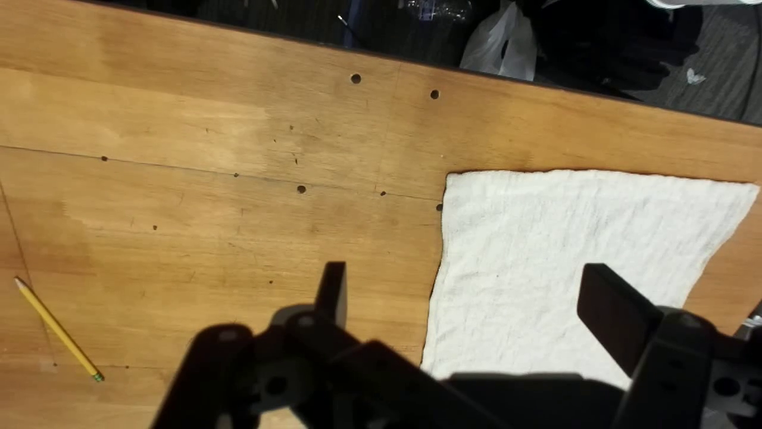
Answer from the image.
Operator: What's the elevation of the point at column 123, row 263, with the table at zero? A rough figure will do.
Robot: 0 cm
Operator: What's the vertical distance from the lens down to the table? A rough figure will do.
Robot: 44 cm
